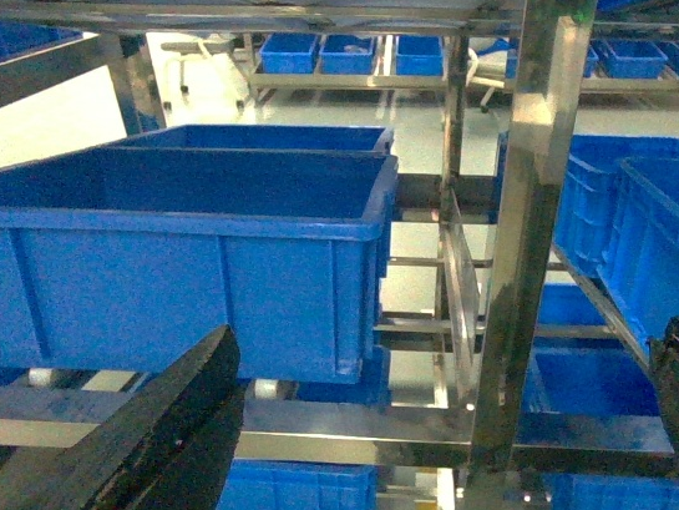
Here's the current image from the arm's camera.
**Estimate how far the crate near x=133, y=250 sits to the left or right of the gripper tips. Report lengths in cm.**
Left: 24.9 cm.

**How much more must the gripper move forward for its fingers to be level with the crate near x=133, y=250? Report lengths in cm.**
30.4 cm.

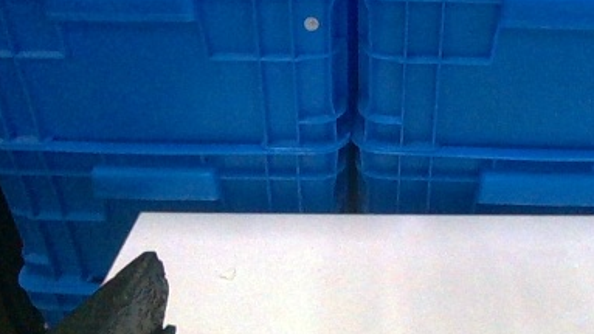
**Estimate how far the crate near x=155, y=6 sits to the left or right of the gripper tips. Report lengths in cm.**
Left: 15.5 cm.

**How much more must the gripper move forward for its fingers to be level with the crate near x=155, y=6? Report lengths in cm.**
33.8 cm.

